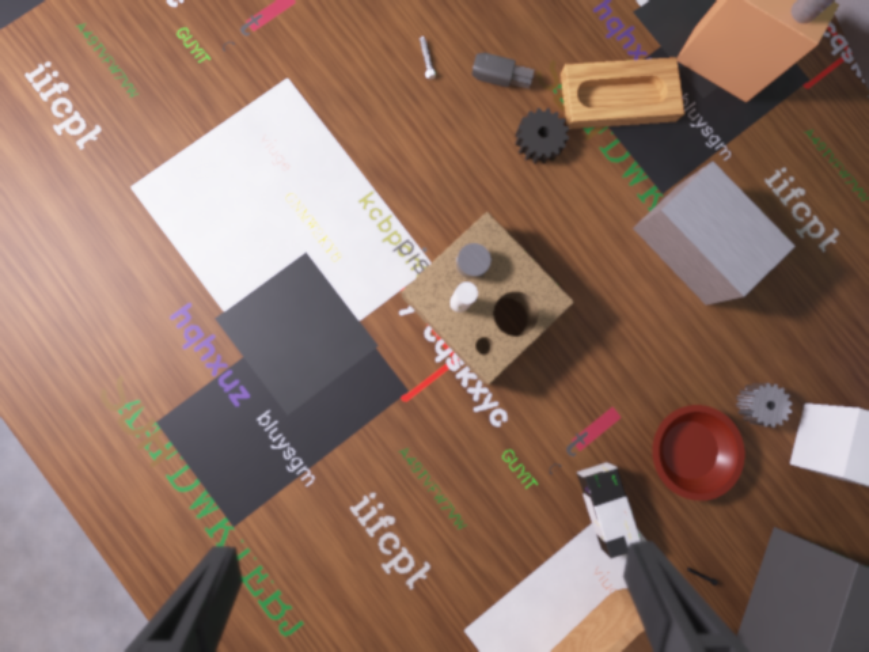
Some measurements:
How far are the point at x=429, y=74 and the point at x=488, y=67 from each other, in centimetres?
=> 4.3
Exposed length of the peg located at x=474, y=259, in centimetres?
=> 1.3
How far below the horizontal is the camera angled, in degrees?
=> 85
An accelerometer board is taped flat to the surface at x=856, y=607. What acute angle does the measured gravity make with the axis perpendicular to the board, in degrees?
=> 0
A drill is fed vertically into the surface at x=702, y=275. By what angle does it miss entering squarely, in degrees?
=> 90
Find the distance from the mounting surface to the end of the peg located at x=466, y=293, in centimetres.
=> 4.5
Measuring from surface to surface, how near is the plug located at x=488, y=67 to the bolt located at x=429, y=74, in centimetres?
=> 2.7
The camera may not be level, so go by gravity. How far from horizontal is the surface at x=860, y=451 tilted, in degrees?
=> 0
